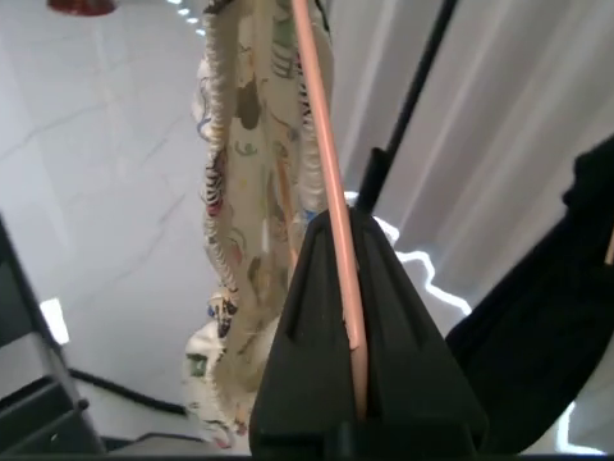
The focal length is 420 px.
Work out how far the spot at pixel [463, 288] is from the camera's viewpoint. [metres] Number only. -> 1.39
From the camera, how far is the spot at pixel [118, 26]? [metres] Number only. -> 2.30
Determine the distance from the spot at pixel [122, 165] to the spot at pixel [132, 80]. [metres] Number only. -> 0.63
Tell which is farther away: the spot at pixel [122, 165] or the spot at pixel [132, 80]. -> spot at pixel [132, 80]
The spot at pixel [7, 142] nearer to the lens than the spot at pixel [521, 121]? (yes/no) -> no
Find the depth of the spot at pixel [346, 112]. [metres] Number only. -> 1.59
